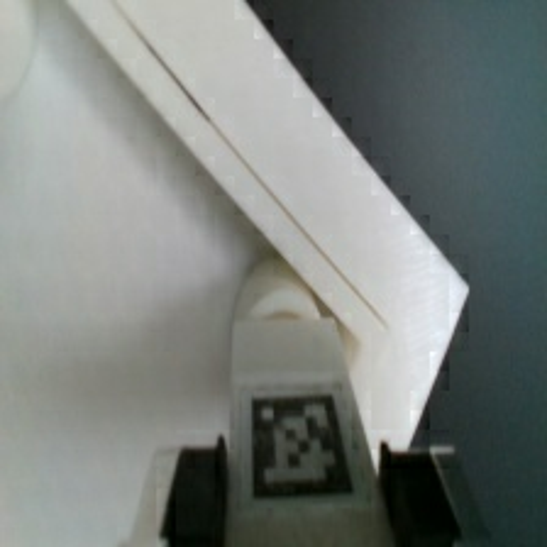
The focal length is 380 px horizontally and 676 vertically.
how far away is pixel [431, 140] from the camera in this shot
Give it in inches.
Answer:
5.9in.
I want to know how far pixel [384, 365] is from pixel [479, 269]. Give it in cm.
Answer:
6.0cm.
